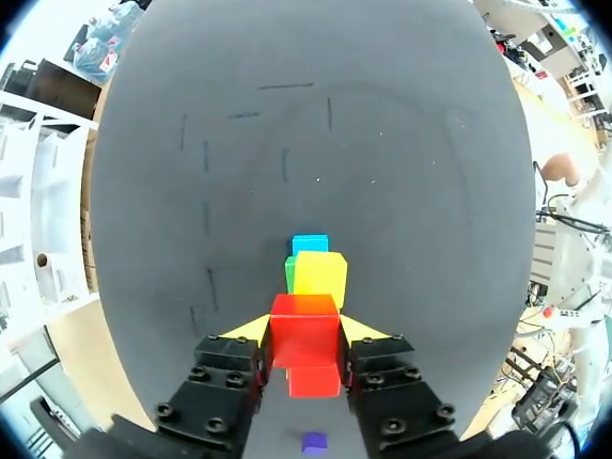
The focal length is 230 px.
[request] Is the spot at pixel x=370, y=312 farther from the camera than the spot at pixel x=326, y=242? Write 1 for yes and 0 for no.
[reply] 1
[request] The spot at pixel x=184, y=136 — depth? Use inches.
[reply] 8in
[request] Please determine how far apart the spot at pixel x=484, y=264 and the spot at pixel x=283, y=326 are. Use inches.
[reply] 10in
